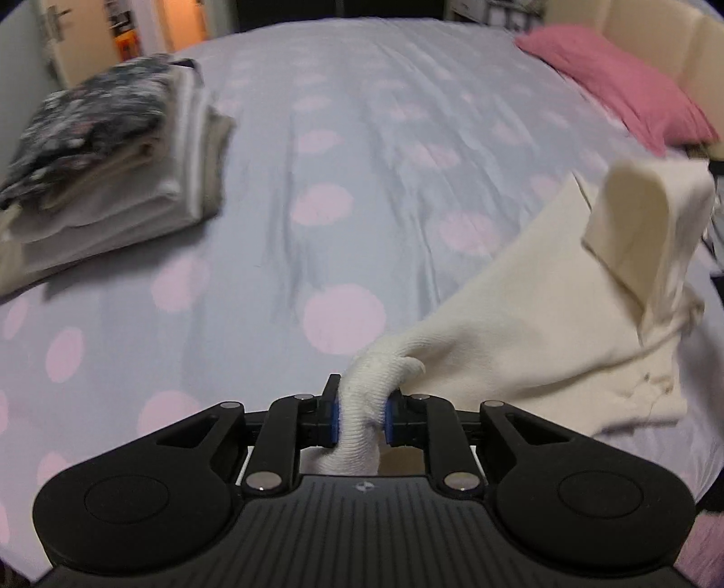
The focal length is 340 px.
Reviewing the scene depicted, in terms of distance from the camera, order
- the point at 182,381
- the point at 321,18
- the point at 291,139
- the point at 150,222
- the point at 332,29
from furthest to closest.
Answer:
the point at 321,18 → the point at 332,29 → the point at 291,139 → the point at 150,222 → the point at 182,381

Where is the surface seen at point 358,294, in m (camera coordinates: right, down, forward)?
(-0.005, -0.008, 0.308)

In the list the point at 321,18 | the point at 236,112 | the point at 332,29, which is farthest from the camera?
the point at 321,18

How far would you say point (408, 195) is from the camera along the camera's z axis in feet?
1.255

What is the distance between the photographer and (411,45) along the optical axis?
31.06 inches

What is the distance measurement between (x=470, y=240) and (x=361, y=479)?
319 millimetres

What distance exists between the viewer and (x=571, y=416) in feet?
0.742

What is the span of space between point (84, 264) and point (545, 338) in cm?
52.6

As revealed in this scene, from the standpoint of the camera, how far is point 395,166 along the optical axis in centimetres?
41.7

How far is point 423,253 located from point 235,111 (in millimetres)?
470

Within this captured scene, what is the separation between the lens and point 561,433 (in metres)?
0.074

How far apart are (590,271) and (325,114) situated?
1.514 ft

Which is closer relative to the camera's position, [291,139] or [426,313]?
[426,313]

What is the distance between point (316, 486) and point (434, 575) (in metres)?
0.030

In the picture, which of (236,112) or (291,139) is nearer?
(291,139)

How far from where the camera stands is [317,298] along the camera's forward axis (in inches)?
12.02

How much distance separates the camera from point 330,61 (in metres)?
0.676

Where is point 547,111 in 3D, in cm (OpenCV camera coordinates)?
(40.3, -41.9, 57.3)

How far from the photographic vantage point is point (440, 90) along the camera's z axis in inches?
22.85

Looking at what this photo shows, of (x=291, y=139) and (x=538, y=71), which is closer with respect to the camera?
(x=291, y=139)

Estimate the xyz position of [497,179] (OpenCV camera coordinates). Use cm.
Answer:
(18.0, -16.6, 40.9)

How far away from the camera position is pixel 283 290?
309mm

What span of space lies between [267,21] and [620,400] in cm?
254.4
